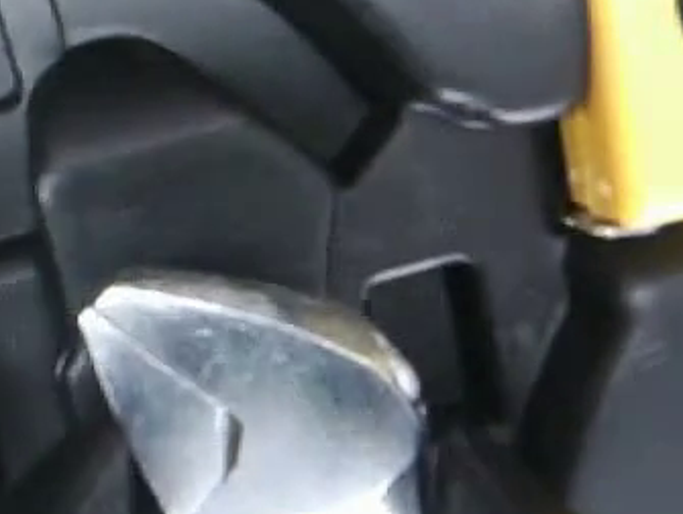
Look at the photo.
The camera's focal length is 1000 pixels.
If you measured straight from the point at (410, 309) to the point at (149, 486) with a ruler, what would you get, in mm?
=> Close to 46 mm.
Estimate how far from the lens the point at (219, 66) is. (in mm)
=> That's 129 mm.
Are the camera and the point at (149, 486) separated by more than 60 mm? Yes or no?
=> yes
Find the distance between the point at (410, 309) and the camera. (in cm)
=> Approximately 14.3 cm.
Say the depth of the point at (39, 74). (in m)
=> It's roughly 0.124 m from the lens.
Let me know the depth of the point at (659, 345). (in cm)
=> The depth is 13.9 cm.
